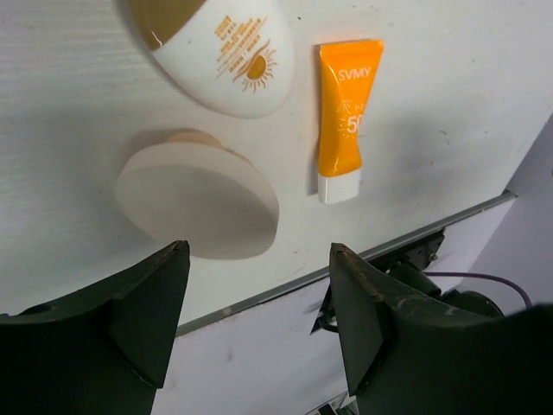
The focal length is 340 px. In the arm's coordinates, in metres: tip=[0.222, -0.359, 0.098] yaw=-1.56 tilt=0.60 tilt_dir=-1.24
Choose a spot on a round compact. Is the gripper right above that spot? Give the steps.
Round compact: at (185, 188)
Where the gripper would land: (224, 208)
Gap right in the image ≈ -0.014 m
Gap up in the image ≈ 0.011 m
Image right, in the arm's axes = (cos(yaw), sin(yaw)) = (cos(-1.56), sin(-1.56)) = (0.011, -1.000)
Image up, in the arm's axes = (-sin(yaw), cos(yaw)) = (1.000, 0.011)
Move = gap right × image right + gap up × image up = -0.014 × (0.011, -1.000) + 0.011 × (1.000, 0.011) = (0.011, 0.014) m
Goal = tip + move = (0.222, -0.359) + (0.011, 0.014) = (0.233, -0.345) m
Length of the move = √(0.011² + 0.014²) = 0.018 m
Lined up (within 0.02 m)? 0.018 < 0.02, so yes
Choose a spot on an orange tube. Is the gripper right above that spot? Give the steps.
Orange tube: at (348, 64)
Where the gripper would land: (224, 208)
Gap right in the image ≈ 0.103 m
Gap up in the image ≈ 0.044 m
Image right, in the arm's axes = (cos(yaw), sin(yaw)) = (cos(-1.56), sin(-1.56)) = (0.011, -1.000)
Image up, in the arm's axes = (-sin(yaw), cos(yaw)) = (1.000, 0.011)
Move = gap right × image right + gap up × image up = 0.103 × (0.011, -1.000) + 0.044 × (1.000, 0.011) = (0.045, -0.103) m
Goal = tip + move = (0.222, -0.359) + (0.045, -0.103) = (0.267, -0.462) m
Length of the move = √(0.045² + (-0.103)²) = 0.112 m
Lined up (within 0.02 m)? 0.112 ≥ 0.02, so no
